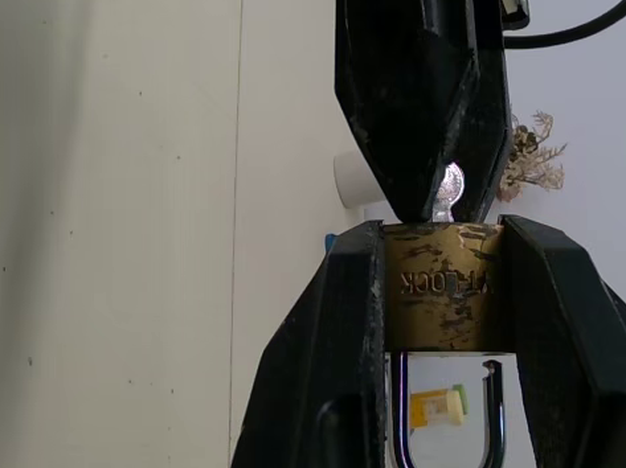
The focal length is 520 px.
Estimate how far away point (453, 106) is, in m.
0.092
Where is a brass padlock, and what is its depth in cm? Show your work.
Location: (440, 298)
Opposite edges: (446, 222), (448, 350)
Size in pixels = sqrt((448 - 446)^2 + (350 - 222)^2) = 128 px
Real size: about 2.2 cm
Depth = focal length * real size / size in pixels = 520 * 2.2 / 128 = 8.9 cm
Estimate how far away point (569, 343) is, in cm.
6.4
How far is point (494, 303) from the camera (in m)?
0.093
